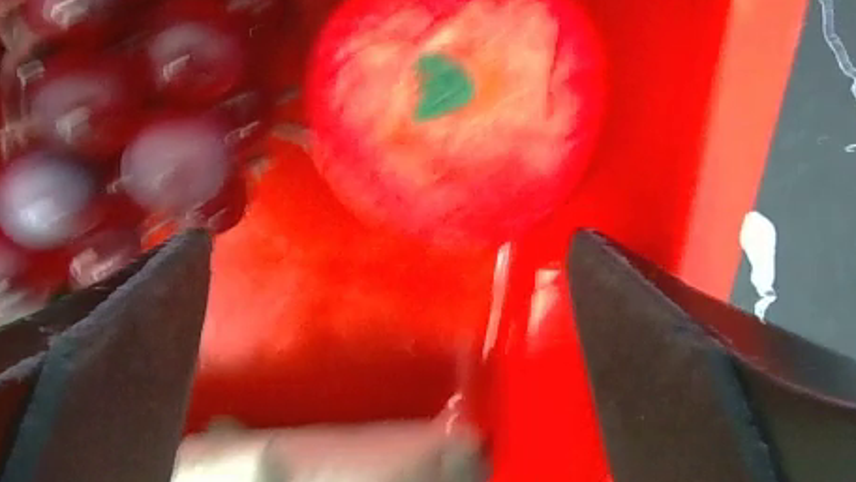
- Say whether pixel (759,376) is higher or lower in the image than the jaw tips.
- lower
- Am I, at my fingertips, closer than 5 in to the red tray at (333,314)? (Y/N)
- Y
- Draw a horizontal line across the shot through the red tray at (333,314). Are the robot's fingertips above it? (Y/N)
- Y
